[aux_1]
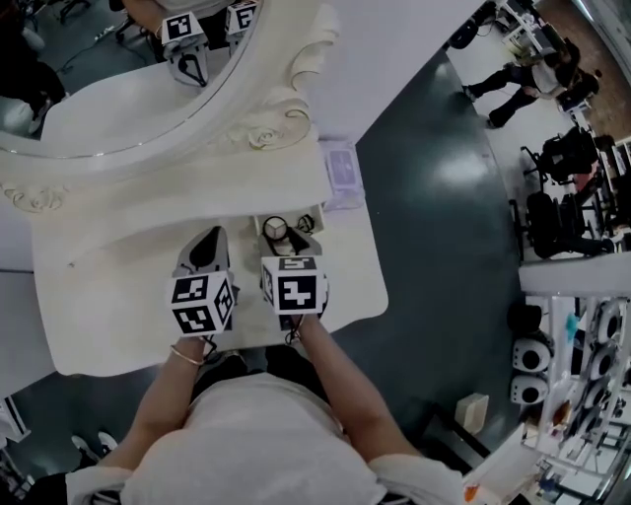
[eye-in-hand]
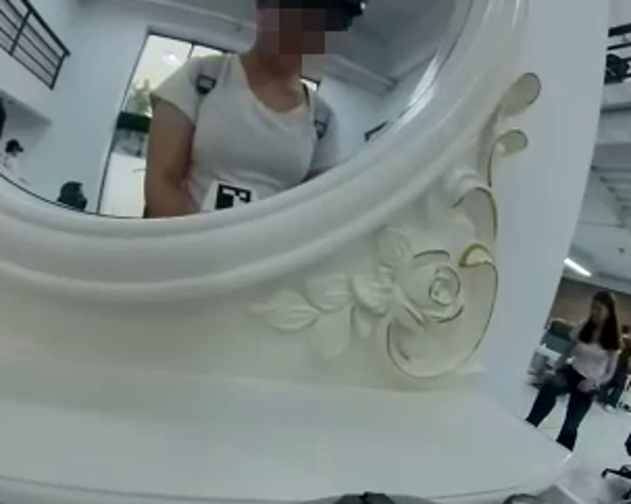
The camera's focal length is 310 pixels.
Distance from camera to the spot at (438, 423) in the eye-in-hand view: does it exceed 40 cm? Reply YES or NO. NO
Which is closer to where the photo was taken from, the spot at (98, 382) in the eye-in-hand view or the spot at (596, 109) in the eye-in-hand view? spot at (98, 382) in the eye-in-hand view
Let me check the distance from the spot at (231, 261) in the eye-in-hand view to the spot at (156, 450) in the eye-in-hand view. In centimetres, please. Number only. 11.3
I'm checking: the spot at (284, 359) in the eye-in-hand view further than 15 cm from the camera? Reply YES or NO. YES
